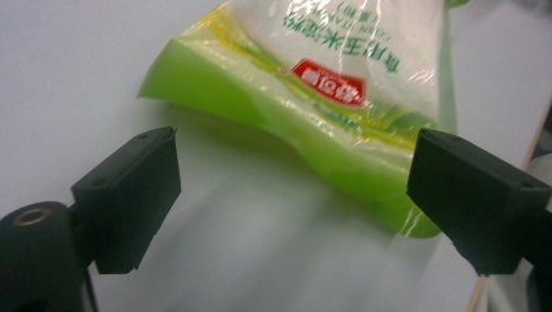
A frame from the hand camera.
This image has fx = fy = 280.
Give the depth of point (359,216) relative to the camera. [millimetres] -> around 170 mm
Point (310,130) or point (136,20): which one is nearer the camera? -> point (310,130)
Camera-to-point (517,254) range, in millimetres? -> around 68 mm
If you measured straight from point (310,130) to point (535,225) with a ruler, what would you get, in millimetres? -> around 91 mm
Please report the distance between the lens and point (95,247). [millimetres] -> around 67 mm
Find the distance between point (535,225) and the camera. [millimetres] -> around 65 mm
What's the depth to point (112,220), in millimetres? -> around 66 mm
